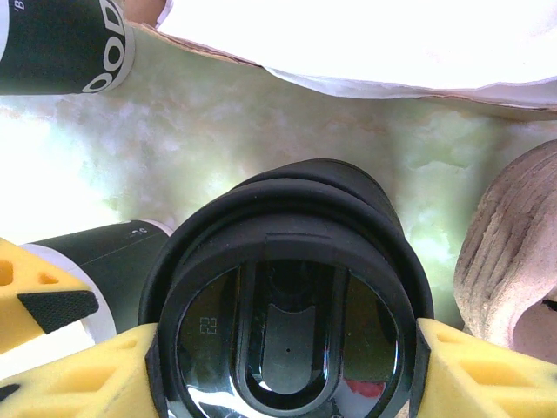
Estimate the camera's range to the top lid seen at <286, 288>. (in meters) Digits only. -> 0.087
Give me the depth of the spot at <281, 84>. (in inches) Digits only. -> 8.0
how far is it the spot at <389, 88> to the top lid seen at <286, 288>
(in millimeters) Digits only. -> 112
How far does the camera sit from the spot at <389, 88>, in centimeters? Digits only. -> 15.4
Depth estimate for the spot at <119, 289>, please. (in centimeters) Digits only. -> 15.5
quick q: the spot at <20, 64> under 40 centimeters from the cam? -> yep
